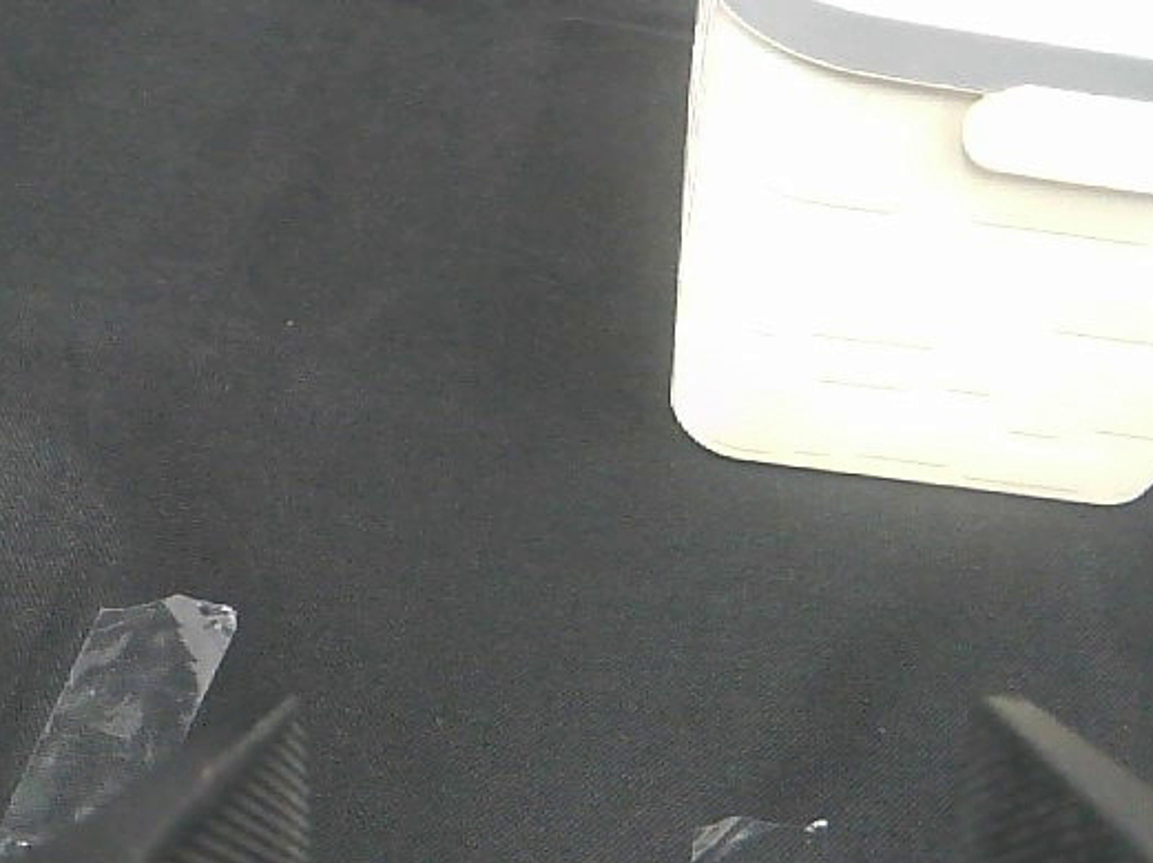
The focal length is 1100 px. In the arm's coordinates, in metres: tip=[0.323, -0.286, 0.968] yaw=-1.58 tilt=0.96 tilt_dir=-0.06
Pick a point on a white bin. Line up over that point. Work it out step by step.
White bin: at (1001, 237)
Spot straight below the gripper: below the picture
Offset right in the picture ≈ 0.130 m
Offset up in the picture ≈ 0.224 m
Picture right, in the arm's axes = (cos(yaw), sin(yaw)) = (cos(-1.58), sin(-1.58)) = (-0.009, -1.000)
Picture up, in the arm's axes = (-sin(yaw), cos(yaw)) = (1.000, -0.009)
Move = offset right × picture right + offset up × picture up = 0.130 × (-0.009, -1.000) + 0.224 × (1.000, -0.009) = (0.223, -0.132) m
Goal = tip + move = (0.323, -0.286) + (0.223, -0.132) = (0.546, -0.418) m
Length of the move = √(0.223² + (-0.132)²) = 0.259 m
Already lined up (within 0.02 m)? 0.259 ≥ 0.02, so no
